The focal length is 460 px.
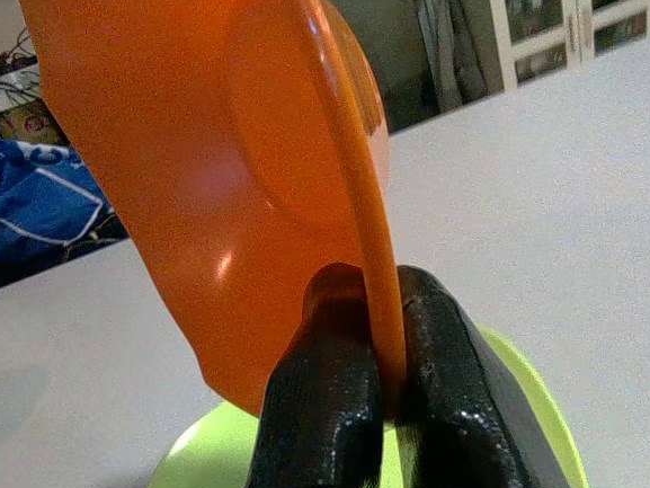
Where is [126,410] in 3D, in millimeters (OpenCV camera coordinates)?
(-139, 117, 326)

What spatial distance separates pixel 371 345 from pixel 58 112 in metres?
0.182

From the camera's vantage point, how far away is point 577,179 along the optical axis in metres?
0.358

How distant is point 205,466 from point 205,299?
106 mm

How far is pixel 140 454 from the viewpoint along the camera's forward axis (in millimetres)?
280

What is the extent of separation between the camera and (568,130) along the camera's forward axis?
1.459 ft

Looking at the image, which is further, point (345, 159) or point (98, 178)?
point (98, 178)

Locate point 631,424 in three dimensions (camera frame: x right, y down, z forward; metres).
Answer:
(0.124, 0.073, 0.183)

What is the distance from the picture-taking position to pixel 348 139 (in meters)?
0.059

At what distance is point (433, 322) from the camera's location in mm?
68

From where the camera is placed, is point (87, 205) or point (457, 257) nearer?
point (457, 257)

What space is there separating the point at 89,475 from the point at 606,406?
288 millimetres

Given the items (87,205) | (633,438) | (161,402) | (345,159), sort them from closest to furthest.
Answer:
(345,159)
(633,438)
(161,402)
(87,205)

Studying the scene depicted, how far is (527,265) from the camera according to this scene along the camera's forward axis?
0.961 ft

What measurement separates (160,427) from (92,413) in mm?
81

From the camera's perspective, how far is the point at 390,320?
0.064 meters

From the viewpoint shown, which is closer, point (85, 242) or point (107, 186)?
point (107, 186)

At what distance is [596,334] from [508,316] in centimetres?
4.6

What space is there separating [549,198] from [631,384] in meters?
0.185

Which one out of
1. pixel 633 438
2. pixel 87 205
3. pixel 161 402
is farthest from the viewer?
pixel 87 205

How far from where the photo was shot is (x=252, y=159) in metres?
0.175

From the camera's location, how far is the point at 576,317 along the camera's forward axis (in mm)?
241

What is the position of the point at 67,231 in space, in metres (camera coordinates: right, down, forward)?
(-0.473, -0.023, 0.856)
